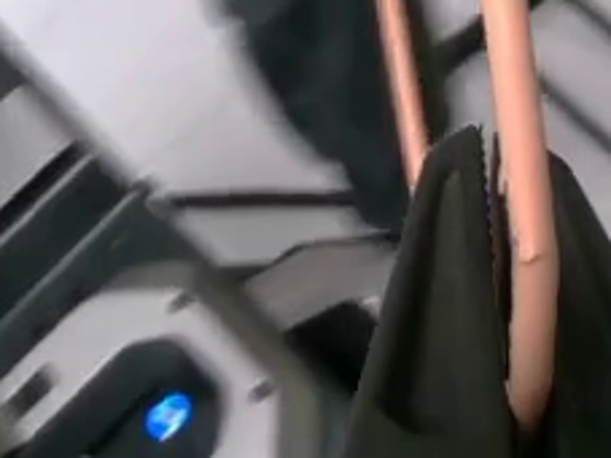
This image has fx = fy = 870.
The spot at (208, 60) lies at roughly 137 centimetres from the camera.
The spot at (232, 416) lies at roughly 41 centimetres from the camera.
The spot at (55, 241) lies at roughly 47 centimetres from the camera.
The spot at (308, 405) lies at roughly 41 centimetres from the camera.
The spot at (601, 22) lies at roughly 126 centimetres from the camera.
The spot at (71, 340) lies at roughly 45 centimetres from the camera.
